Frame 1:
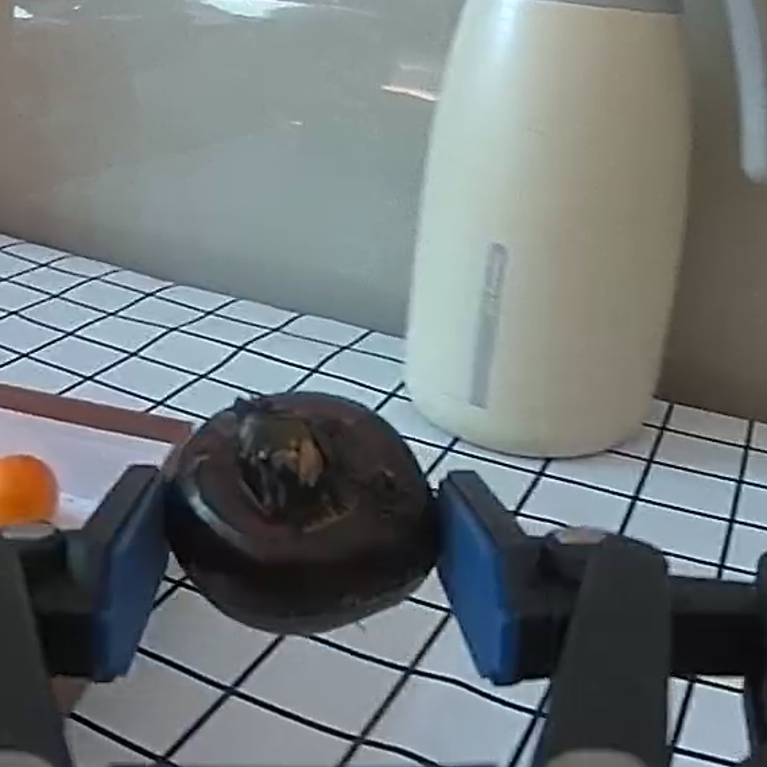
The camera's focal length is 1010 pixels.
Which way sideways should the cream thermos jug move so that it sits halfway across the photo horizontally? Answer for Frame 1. left
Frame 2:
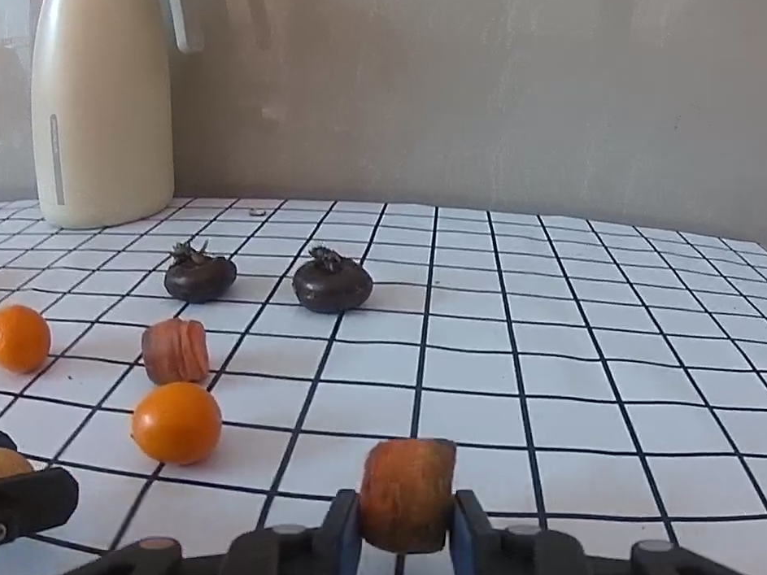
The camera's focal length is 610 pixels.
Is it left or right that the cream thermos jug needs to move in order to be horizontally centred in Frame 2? right
